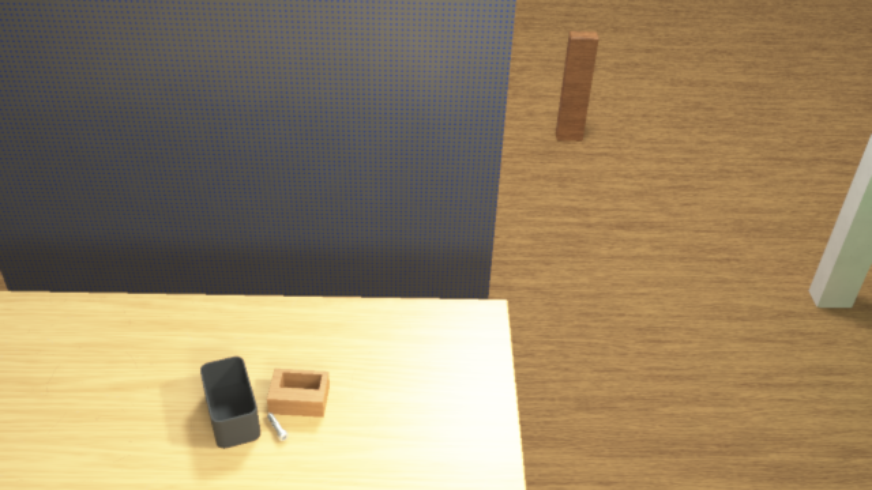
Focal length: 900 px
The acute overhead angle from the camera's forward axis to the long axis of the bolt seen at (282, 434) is 34°.
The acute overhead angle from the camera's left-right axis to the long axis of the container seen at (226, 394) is 69°.
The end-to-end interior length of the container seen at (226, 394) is 9.4cm.
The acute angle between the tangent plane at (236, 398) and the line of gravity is 90°.
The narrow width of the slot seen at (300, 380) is 2.5cm.
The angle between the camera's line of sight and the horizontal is 40°.
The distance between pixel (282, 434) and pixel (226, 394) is 10.7cm.
